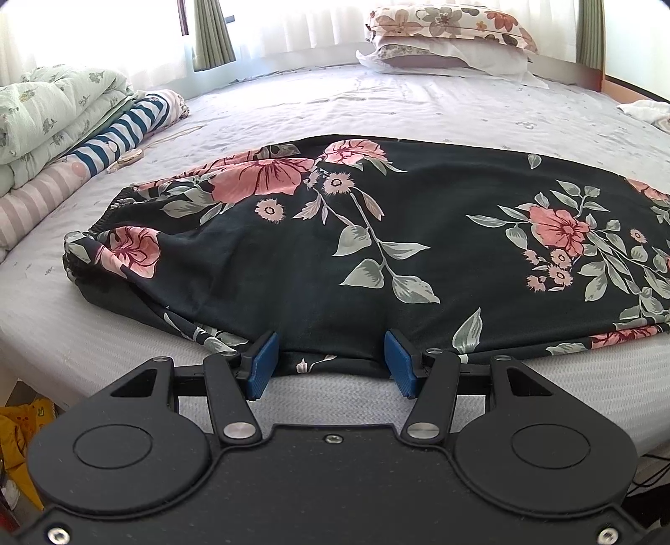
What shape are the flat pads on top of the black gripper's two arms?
Round
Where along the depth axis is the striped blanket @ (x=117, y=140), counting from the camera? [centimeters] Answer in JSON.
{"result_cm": 59.1}
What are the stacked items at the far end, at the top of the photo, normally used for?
Resting your head on
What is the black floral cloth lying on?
It is lying on a bed covered with a pale sheet.
